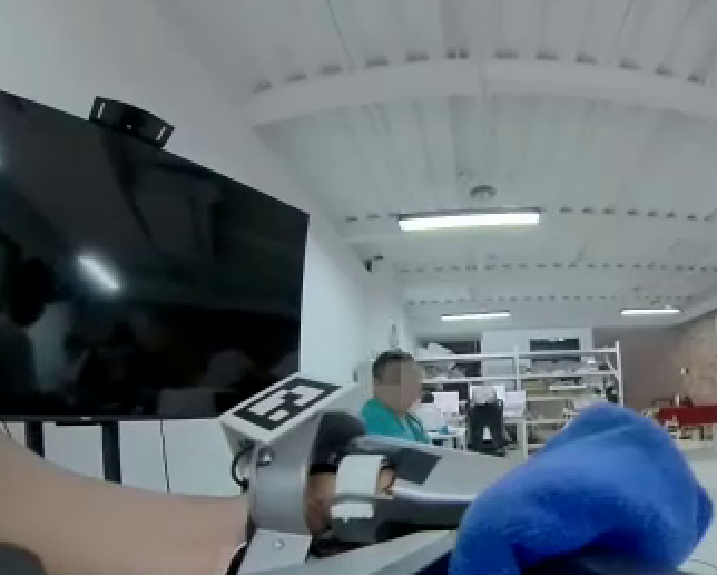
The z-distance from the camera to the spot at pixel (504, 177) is 2.78 m.
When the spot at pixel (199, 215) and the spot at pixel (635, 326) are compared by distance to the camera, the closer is the spot at pixel (199, 215).
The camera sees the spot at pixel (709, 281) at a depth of 3.27 m.
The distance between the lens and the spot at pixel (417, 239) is 4.00 m.
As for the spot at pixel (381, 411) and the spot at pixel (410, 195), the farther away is the spot at pixel (410, 195).
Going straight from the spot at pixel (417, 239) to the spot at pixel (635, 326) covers 3.55 m.
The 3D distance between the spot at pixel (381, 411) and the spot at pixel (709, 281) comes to 5.39 m.
